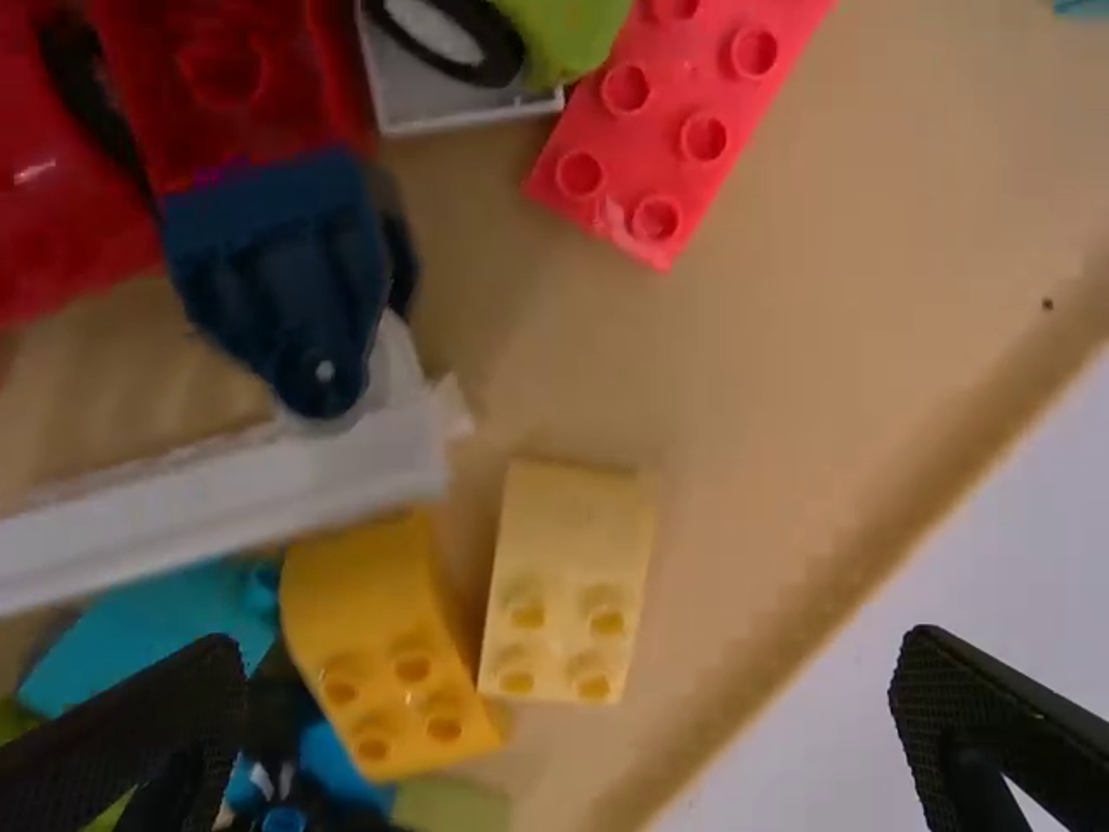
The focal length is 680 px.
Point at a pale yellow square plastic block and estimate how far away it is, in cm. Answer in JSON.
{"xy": [576, 538], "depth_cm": 14.0}
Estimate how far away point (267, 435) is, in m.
0.11
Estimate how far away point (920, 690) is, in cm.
8.8
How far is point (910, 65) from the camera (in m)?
0.13
